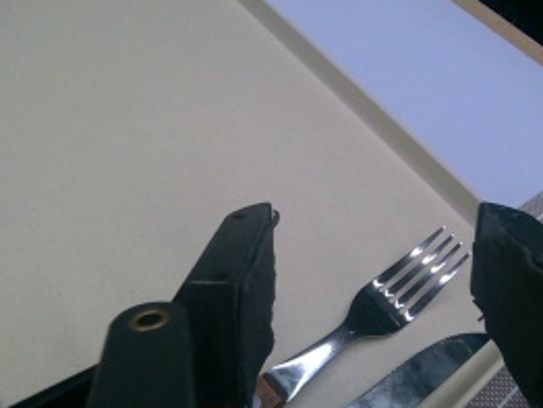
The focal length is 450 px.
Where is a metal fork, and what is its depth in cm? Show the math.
Pixel: (386, 309)
Edges: (354, 298), (382, 334)
Size in pixels = √((382 - 354)² + (334 - 298)²) = 46 px
Actual size ≈ 1.9 cm
Distance from the camera = focal length × actual size / size in pixels = 450 × 1.9 / 46 = 18.6 cm
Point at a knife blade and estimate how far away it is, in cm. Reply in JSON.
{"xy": [394, 396], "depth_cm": 17.0}
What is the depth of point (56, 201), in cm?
18.6
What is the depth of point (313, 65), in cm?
29.6
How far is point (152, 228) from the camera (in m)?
0.191
